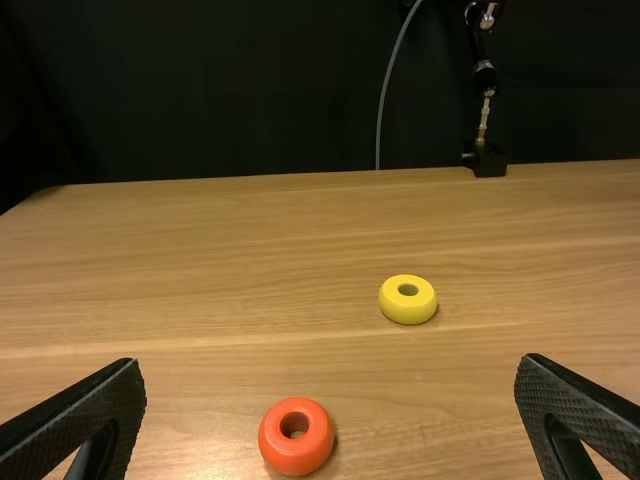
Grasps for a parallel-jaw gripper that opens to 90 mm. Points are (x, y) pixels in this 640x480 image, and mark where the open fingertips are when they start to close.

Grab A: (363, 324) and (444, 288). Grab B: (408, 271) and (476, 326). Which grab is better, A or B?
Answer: A

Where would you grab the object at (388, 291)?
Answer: [[365, 300], [449, 311]]

